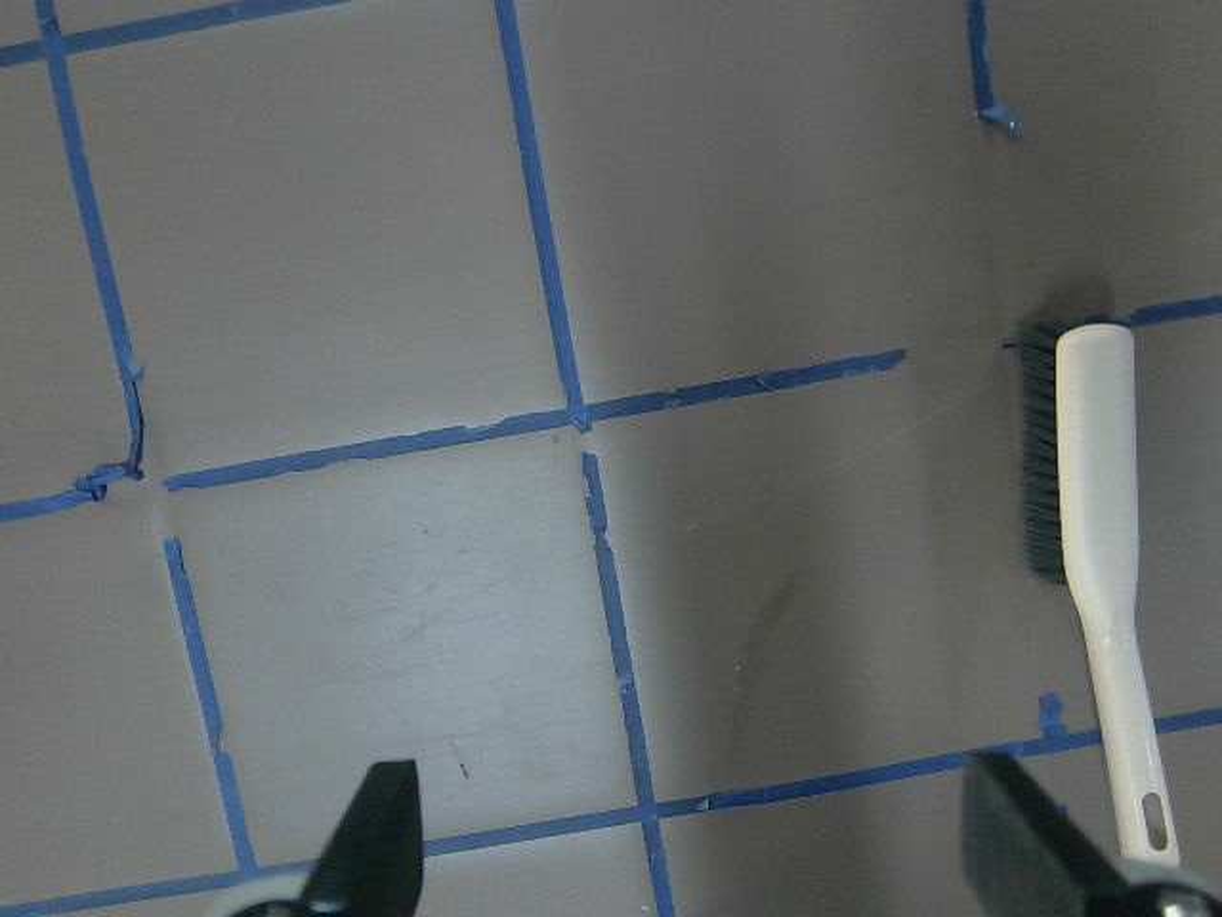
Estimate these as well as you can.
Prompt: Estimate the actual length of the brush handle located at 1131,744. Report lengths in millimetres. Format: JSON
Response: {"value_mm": 131}

